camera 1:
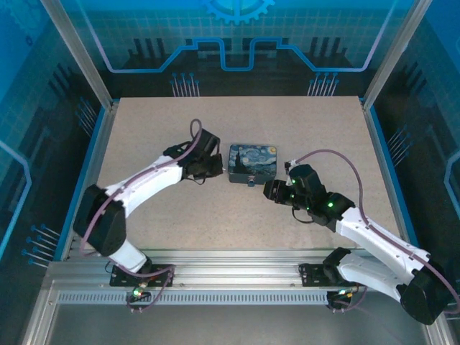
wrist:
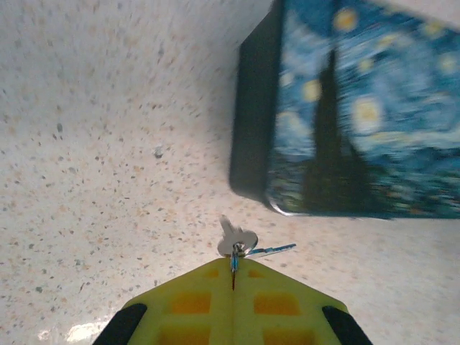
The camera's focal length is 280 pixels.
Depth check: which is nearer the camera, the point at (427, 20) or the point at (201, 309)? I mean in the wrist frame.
point at (201, 309)
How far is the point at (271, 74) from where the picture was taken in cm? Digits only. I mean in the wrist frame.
15.0
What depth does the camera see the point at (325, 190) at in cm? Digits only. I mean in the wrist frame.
15.6
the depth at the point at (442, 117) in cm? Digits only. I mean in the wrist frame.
18.4
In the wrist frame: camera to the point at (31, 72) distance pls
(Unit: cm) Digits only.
17.4
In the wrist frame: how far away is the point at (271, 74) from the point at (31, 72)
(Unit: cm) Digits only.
15.0
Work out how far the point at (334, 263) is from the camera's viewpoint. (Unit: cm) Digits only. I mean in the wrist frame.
25.0
